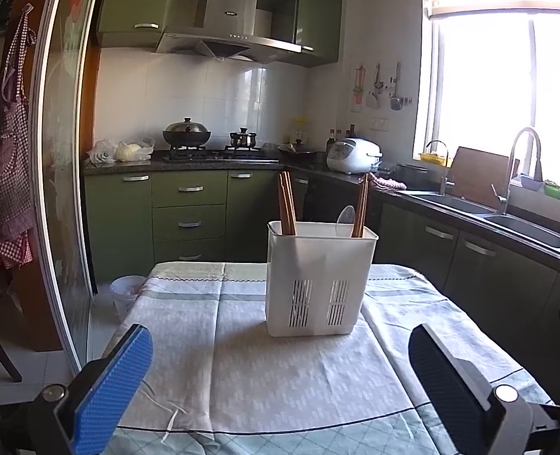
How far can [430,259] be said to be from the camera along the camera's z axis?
110.6 cm

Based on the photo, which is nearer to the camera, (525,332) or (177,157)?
(525,332)

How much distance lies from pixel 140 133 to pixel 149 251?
88.2 centimetres

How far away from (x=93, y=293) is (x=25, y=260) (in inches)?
30.06

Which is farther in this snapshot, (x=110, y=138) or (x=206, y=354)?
(x=110, y=138)

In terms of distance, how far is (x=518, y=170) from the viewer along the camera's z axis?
4.002 ft

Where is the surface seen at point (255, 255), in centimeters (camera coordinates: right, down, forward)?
(-17.2, 19.1, 216.0)

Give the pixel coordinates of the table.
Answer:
[282,416]

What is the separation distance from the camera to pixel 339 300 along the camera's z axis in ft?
1.392

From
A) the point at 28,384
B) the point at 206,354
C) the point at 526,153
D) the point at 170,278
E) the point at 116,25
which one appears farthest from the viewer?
the point at 116,25

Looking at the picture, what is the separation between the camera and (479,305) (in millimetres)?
903

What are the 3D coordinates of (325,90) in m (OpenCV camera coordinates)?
(0.371, -1.125, 2.367)

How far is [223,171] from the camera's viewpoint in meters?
1.868

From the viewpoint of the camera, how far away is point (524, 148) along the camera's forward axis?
120.2 centimetres

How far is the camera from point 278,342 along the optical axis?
421 mm

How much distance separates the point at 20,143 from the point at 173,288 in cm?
90.3

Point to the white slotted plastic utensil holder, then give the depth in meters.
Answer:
[319, 278], 0.407 meters

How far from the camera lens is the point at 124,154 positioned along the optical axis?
1728 millimetres

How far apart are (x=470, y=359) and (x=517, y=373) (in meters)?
0.090
